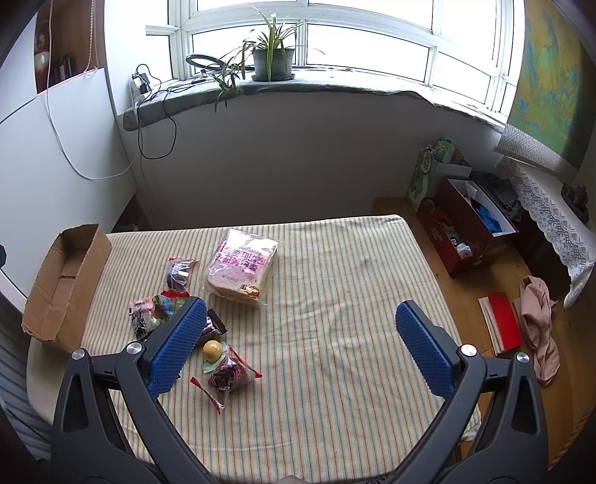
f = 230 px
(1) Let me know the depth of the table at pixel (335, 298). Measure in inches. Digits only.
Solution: 12
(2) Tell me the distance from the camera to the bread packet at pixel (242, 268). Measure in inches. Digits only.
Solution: 12
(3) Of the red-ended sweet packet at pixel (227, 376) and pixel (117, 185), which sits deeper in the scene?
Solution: pixel (117, 185)
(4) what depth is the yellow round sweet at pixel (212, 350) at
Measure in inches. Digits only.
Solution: 9
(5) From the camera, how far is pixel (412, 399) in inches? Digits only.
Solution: 8
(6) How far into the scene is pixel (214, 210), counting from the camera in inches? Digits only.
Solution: 33
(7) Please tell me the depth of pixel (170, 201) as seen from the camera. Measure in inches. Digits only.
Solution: 31
